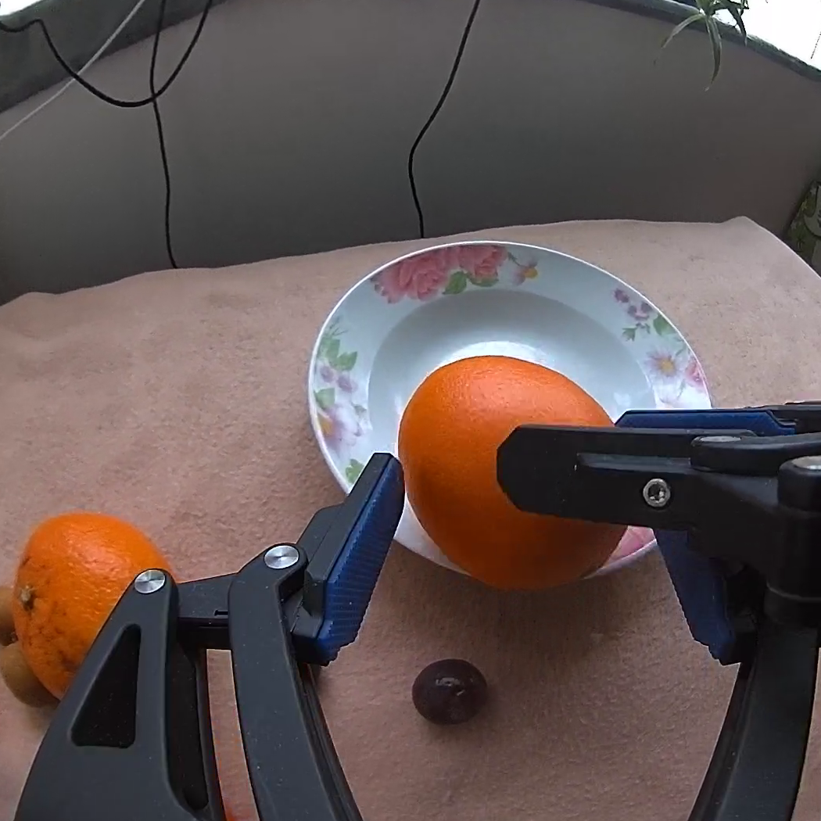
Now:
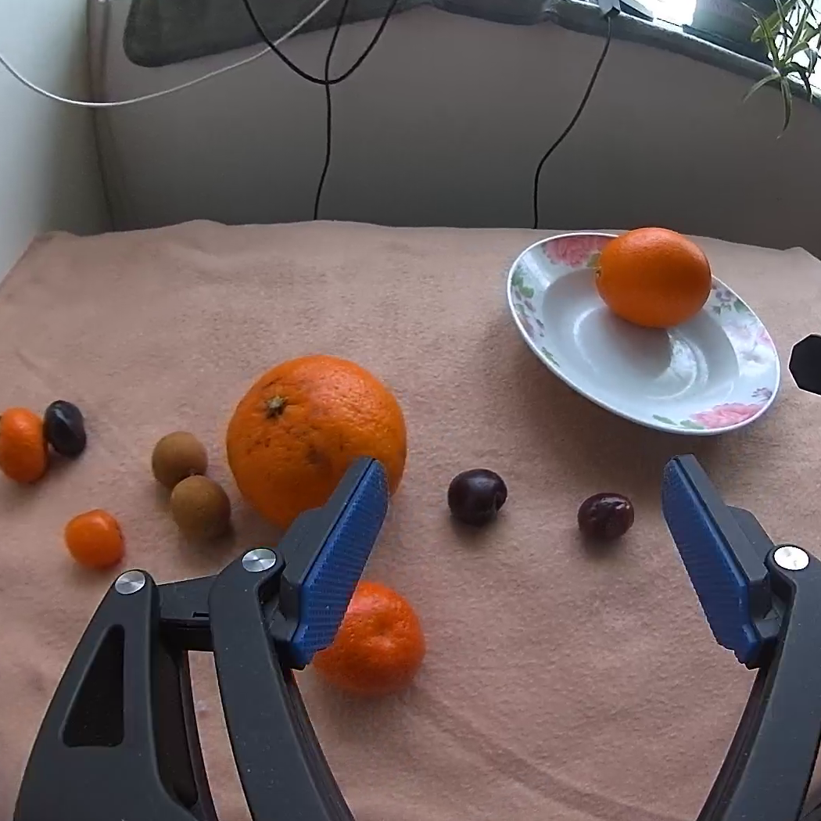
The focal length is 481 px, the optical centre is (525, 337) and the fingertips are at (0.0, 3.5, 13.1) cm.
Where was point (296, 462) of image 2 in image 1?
[55, 667]
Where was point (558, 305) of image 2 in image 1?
[398, 364]
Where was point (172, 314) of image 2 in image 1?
out of view
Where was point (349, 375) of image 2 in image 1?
[89, 550]
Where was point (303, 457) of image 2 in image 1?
[58, 662]
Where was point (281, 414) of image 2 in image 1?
[32, 608]
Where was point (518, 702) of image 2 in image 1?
out of view
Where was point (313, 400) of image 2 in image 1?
[53, 594]
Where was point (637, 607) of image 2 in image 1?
[504, 793]
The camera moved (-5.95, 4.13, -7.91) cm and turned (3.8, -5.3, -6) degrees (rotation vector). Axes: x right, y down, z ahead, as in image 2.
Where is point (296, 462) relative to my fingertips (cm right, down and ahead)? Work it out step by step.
In image 1: (55, 667)
Lens distortion: too large to triangulate
Estimated depth ≈ 14.3 cm
Right of the camera ≈ -7.6 cm
Down from the camera ≈ 4.2 cm
Offset = (right, down, depth) − fingertips = (-7.6, 4.2, 14.3) − (0.0, 3.5, 13.1) = (-7.6, 0.7, 1.2) cm
Between the fingers? no
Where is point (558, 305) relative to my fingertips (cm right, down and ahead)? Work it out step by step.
In image 1: (398, 364)
Lens distortion: small
With the camera's turn undone = (398, 364) rotated by (-3.8, 5.3, 6) degrees = (440, 384)
Shift in x = 440 − 558 = -118 px
Pixels from centre = 440 − 525 = -85 px
Depth = (focal length × move right − pixels from centre × move ahead) / shift = (481 × (-5.95) − (-85) × (-7.91)) / (-118) = (-2861.95 − 672.35) / (-118) = -3534.3 / (-118) = 30.0 cm
Right of the camera = (x − centre x) × depth / focal length = (558 − 525) × 30.0 / 481 = 2.1 cm
Down from the camera = (y − centre y) × depth / focal length = (305 − 337) × 30.0 / 481 = -2.0 cm
Offset = (right, down, depth) − fingertips = (2.1, -2.0, 30.0) − (0.0, 3.5, 13.1) = (2.1, -5.5, 16.9) cm
Between the fingers? no
